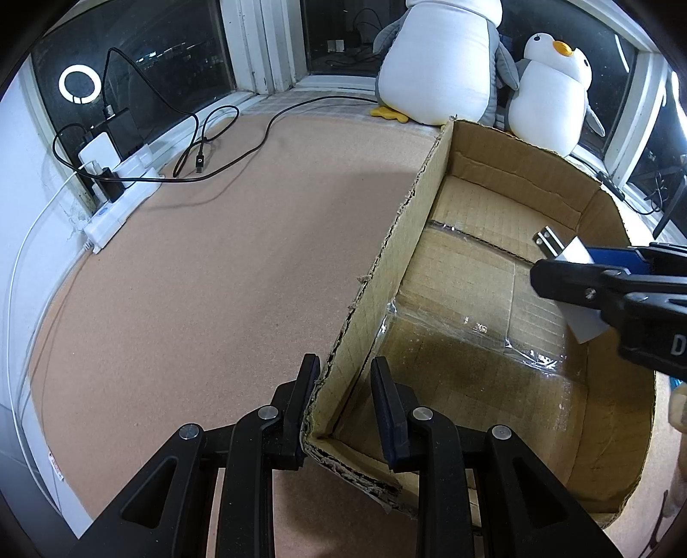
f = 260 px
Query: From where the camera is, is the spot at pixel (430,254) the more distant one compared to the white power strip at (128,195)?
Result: no
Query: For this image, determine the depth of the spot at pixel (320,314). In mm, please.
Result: The depth is 163 millimeters.
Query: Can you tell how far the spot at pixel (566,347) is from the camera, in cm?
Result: 13.4 centimeters.
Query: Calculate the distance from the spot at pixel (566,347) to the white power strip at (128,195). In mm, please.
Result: Roughly 461 millimeters in a straight line.
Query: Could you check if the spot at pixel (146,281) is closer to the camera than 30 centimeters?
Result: yes
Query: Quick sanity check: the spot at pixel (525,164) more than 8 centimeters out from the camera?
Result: yes
